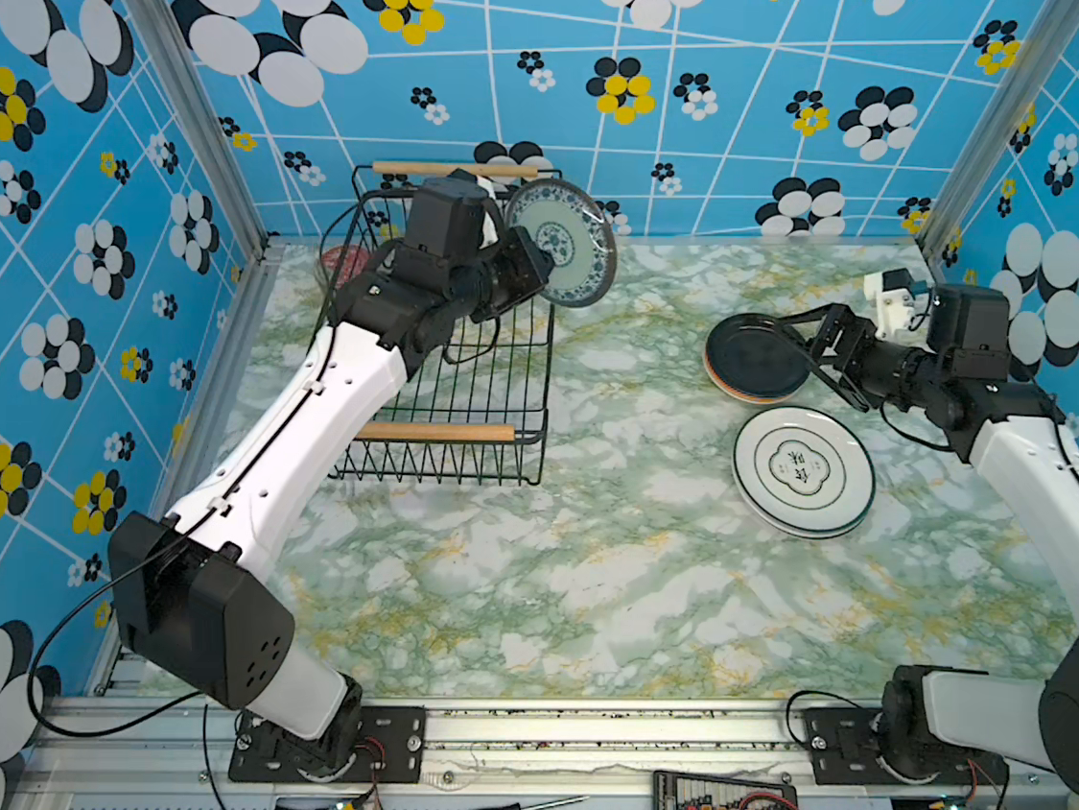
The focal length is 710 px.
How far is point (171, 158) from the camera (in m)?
1.013
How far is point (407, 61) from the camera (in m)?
1.013
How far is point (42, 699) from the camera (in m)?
0.765
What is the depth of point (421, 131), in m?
1.100
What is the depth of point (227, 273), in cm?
118.9
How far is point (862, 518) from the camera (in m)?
0.877
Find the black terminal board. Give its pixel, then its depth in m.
(694, 809), 0.702 m
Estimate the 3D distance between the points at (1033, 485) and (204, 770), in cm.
82.2
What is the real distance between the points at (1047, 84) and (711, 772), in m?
0.984
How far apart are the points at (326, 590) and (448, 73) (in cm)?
71.5
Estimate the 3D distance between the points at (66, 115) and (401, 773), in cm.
80.2
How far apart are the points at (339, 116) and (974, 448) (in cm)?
93.0
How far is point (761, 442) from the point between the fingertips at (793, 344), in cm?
18.5
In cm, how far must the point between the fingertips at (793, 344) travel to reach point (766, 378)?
19.3
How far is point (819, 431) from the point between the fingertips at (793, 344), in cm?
19.3
